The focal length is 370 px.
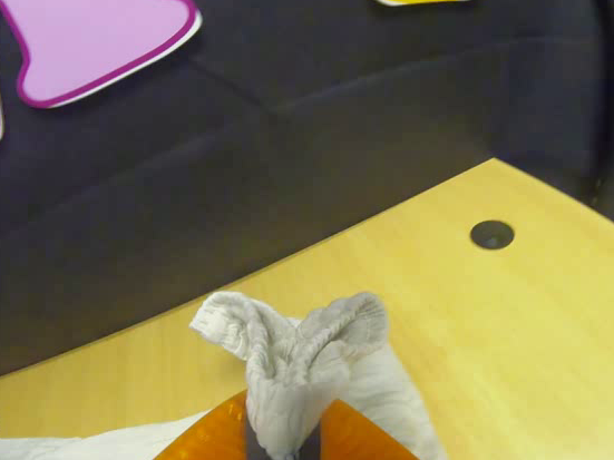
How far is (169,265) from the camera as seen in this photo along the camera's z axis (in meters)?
0.462

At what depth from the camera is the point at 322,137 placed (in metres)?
0.438

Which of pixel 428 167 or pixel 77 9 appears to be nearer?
pixel 77 9

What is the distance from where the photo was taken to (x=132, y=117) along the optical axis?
12.38 inches

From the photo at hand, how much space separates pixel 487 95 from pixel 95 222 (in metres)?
0.620

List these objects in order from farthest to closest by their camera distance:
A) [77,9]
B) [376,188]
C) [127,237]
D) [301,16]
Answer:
[376,188], [127,237], [301,16], [77,9]

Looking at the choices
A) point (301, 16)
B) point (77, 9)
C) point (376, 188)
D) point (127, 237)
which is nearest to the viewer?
point (77, 9)

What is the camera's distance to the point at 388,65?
0.401m

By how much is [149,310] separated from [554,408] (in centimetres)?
55.3

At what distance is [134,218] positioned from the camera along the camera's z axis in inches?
15.36

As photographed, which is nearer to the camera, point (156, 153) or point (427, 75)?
point (156, 153)

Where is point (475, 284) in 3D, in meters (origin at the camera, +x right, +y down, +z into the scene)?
(0.217, 0.077, 0.417)

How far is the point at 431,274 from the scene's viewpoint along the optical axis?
0.459 metres

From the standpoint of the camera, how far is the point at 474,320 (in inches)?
14.64

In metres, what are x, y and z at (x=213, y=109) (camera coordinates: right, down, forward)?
(-0.098, -0.147, 0.352)

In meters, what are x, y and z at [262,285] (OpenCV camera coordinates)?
(-0.066, 0.095, 0.526)

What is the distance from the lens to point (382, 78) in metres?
0.412

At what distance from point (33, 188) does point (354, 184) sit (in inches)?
16.76

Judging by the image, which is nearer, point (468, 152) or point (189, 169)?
point (189, 169)

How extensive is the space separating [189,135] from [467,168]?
0.498 metres

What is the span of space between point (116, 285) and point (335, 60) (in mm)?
437

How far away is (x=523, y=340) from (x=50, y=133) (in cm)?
55.7

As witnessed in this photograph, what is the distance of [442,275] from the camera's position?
1.479 ft
